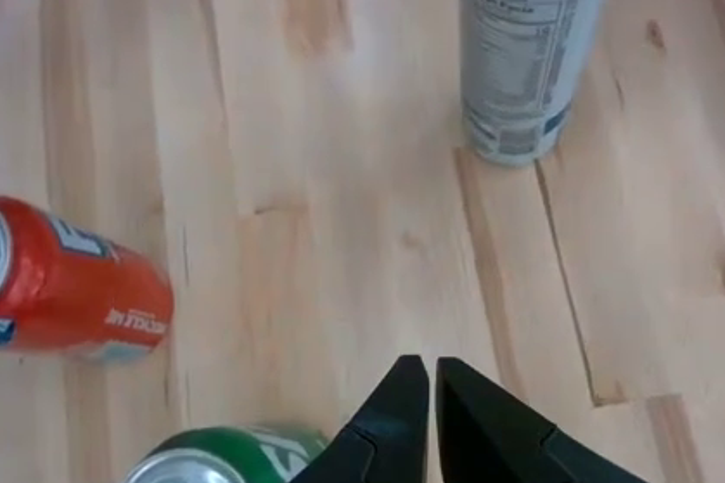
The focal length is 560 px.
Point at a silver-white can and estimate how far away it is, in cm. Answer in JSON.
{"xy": [526, 19], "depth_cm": 19.5}
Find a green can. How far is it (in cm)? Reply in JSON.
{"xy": [224, 464], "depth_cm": 18.7}
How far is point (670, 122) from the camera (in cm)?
31.0
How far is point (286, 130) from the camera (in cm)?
34.2
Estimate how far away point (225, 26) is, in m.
0.36
